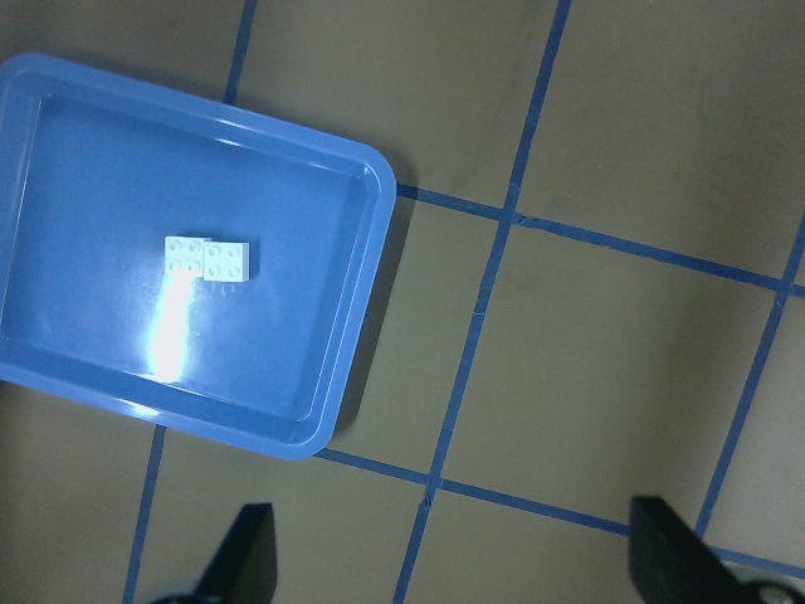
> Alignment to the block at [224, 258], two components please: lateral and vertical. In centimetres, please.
16.0 to the left / 5.8 up
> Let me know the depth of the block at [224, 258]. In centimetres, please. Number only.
47.6
